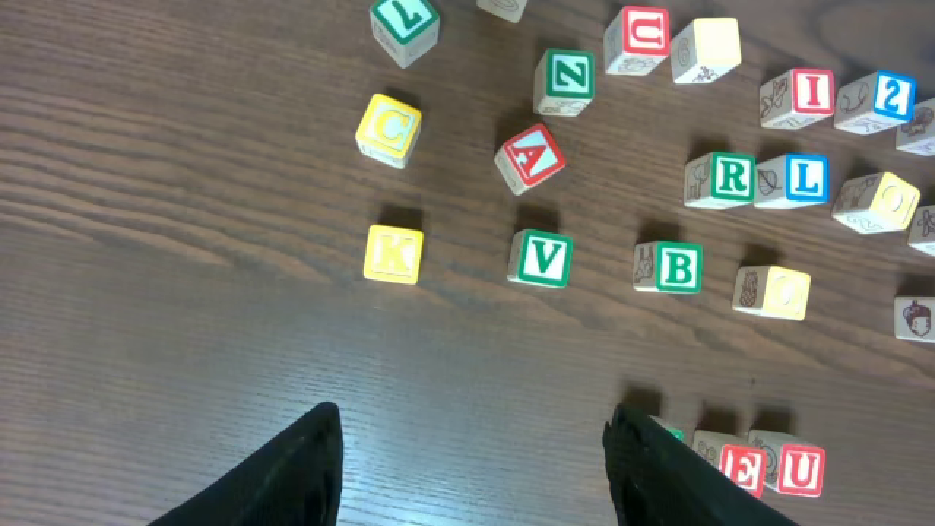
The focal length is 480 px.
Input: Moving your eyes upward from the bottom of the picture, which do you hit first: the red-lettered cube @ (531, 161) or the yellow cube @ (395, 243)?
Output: the yellow cube
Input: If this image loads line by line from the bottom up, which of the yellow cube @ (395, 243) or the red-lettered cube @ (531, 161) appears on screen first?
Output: the yellow cube
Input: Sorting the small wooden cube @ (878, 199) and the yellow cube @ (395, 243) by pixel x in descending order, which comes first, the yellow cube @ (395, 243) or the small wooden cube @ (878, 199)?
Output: the small wooden cube
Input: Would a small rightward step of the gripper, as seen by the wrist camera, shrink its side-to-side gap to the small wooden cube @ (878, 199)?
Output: yes
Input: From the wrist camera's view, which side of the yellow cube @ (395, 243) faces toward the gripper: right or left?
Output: right
